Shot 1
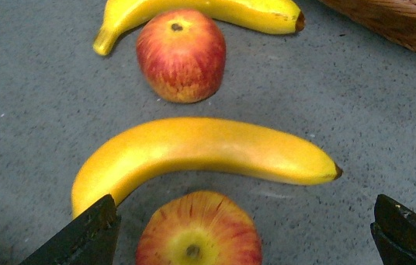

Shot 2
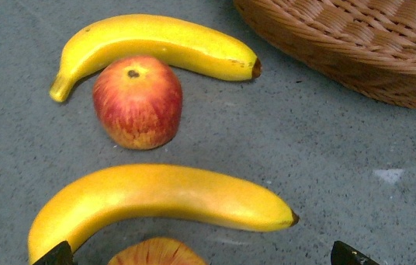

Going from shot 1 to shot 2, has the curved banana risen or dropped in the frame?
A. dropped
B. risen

A.

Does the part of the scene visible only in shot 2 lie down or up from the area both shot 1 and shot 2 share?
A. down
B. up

B.

